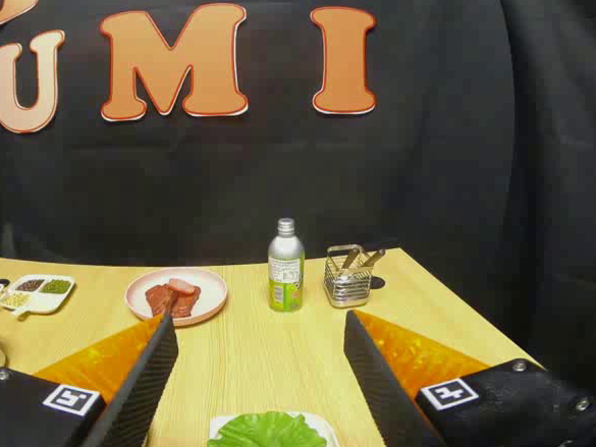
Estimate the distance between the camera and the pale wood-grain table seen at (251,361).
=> From the viewpoint of this photo, the pale wood-grain table seen at (251,361) is 0.473 metres away.
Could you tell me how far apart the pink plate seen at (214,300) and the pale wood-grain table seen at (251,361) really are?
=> distance from the pink plate seen at (214,300) to the pale wood-grain table seen at (251,361) is roughly 0.190 metres
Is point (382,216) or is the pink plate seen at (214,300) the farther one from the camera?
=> Ranking point (382,216) and the pink plate seen at (214,300) by depth, the farther comes out as point (382,216).
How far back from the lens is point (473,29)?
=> In camera coordinates, point (473,29) has a depth of 0.669 metres.
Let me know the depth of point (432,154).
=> Point (432,154) sits 0.834 metres from the camera.
